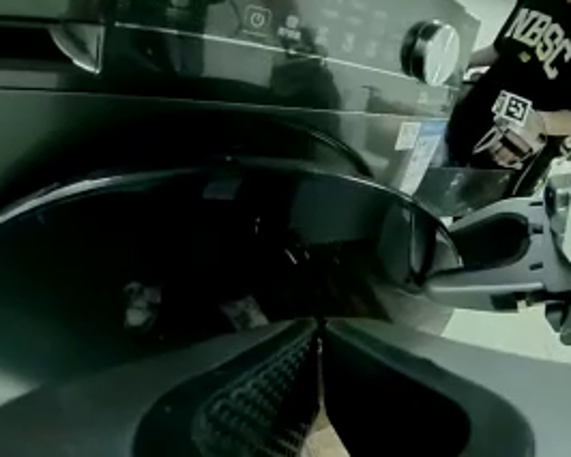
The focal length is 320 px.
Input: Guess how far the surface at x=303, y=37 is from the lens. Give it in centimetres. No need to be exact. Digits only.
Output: 20
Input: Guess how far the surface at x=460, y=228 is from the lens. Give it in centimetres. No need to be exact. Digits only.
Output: 27
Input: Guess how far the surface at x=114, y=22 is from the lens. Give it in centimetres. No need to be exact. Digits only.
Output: 15
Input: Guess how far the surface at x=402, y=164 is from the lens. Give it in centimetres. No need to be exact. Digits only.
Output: 36
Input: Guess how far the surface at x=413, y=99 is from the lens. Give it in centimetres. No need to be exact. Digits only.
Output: 30
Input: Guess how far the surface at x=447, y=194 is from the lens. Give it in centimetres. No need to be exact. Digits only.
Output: 72
